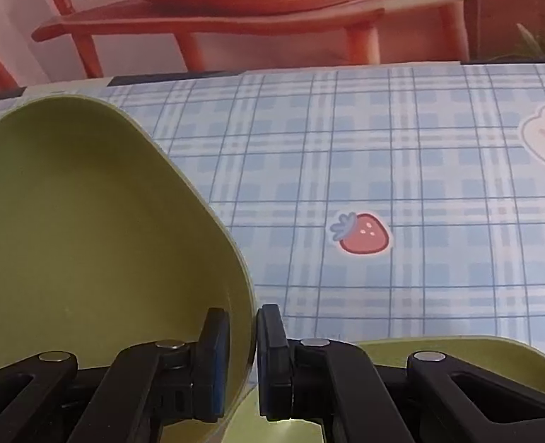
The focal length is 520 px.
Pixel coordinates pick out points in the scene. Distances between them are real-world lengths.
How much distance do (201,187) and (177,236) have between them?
0.14m

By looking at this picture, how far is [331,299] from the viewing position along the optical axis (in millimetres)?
262

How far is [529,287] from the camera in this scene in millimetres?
240

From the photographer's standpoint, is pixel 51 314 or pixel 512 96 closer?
pixel 51 314

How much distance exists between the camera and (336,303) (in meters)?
0.26

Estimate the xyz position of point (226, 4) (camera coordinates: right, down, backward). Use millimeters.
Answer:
(-43, -209, -478)

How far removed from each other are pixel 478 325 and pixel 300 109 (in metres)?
0.18

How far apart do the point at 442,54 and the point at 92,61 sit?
0.39 m

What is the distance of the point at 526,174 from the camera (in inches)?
10.78

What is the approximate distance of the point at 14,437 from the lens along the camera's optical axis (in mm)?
61

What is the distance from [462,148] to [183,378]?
0.25 metres

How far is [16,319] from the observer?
0.619ft

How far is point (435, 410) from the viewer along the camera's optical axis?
0.08m

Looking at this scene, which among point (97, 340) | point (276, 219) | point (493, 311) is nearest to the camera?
point (97, 340)

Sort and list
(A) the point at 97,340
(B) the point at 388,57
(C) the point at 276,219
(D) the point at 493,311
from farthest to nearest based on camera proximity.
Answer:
(B) the point at 388,57 → (C) the point at 276,219 → (D) the point at 493,311 → (A) the point at 97,340

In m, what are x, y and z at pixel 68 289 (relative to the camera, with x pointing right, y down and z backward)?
(-0.078, 0.027, -0.192)

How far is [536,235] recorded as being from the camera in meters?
0.25

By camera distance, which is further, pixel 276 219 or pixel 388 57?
pixel 388 57

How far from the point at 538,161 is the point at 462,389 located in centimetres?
23.7

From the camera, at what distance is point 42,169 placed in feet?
0.62

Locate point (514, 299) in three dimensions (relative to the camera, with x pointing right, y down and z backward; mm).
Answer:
(119, 39, -239)

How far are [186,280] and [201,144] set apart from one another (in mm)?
170

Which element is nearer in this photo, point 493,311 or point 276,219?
point 493,311
